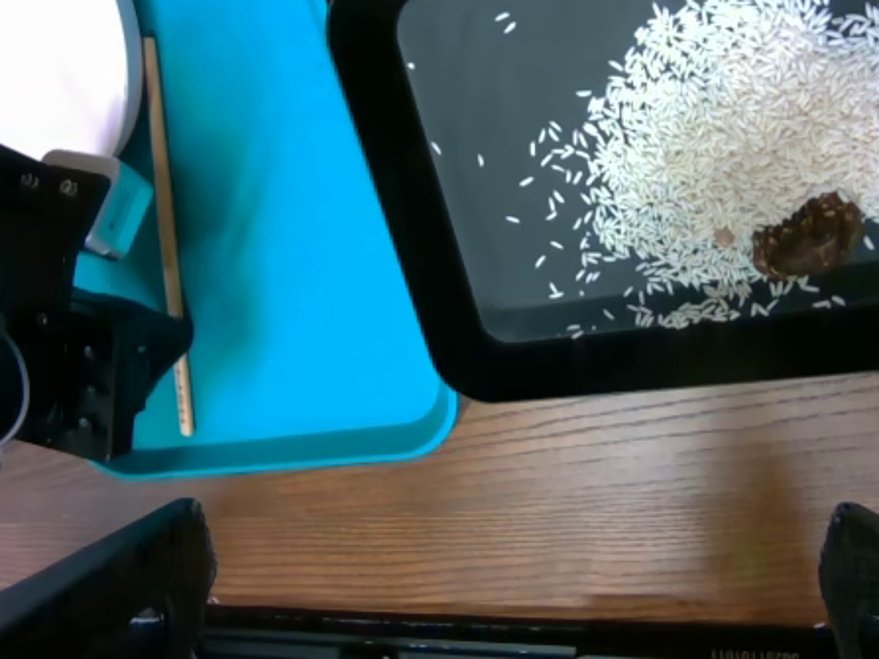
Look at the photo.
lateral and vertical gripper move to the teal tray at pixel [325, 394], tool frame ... 11 centimeters left, then 13 centimeters down
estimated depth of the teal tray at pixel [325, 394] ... 37 centimeters
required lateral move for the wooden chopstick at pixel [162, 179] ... Left
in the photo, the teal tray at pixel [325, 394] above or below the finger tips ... Above
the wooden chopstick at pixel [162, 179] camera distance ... 33 centimeters
